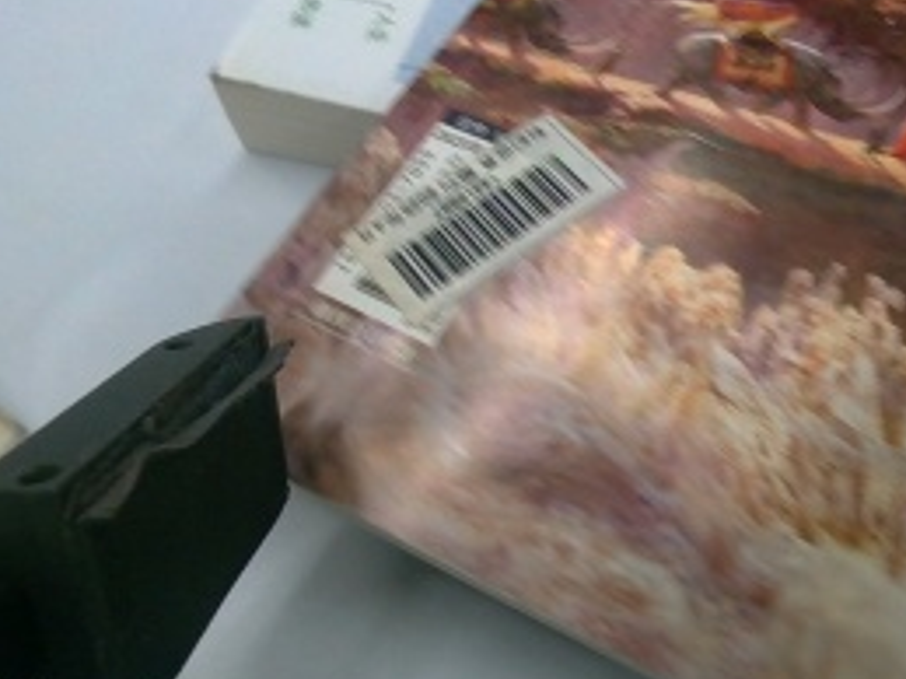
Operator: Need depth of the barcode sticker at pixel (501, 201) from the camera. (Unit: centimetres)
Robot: 11.6 cm.
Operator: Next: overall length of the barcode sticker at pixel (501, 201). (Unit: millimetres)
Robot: 39 mm.
